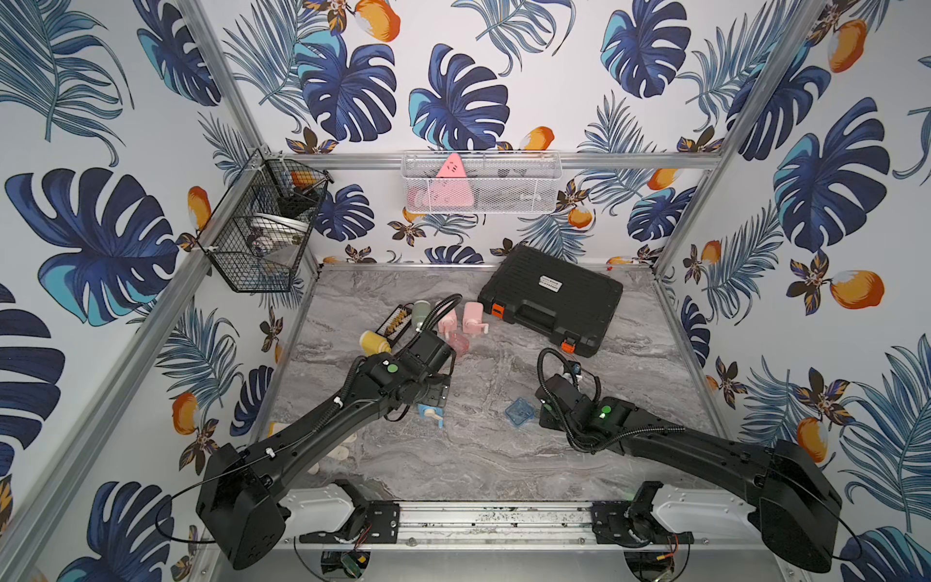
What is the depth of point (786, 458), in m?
0.440
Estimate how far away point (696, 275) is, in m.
1.085
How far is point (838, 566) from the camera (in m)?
0.644
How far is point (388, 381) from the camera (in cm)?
53.5
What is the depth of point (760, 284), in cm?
84.0
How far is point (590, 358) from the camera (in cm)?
101.6
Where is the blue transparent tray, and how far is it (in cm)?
(519, 411), 92.2 cm
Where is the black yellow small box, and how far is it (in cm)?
(394, 322), 108.0 cm
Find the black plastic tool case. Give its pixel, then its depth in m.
(586, 305), 1.049 m
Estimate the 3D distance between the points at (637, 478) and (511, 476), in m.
0.286
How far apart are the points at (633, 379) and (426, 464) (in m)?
0.587
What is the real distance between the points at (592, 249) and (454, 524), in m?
0.925
